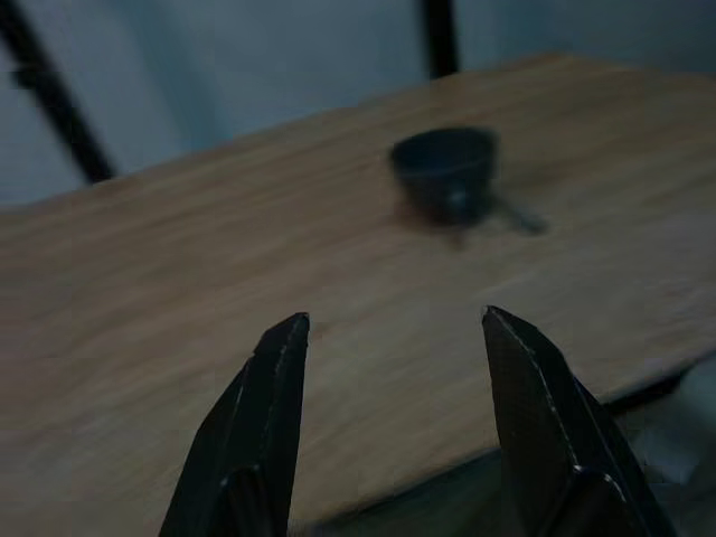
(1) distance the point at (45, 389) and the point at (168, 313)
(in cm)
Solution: Estimated: 10.0 centimeters.
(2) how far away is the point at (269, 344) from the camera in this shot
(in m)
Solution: Roughly 0.091 meters.
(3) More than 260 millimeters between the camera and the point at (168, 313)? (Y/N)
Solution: Y.
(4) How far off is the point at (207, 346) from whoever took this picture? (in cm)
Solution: I'd say 33.5 centimeters.
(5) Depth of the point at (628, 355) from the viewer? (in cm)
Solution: That's 24.3 centimeters.
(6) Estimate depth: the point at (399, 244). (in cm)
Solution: Depth: 38.5 centimeters.
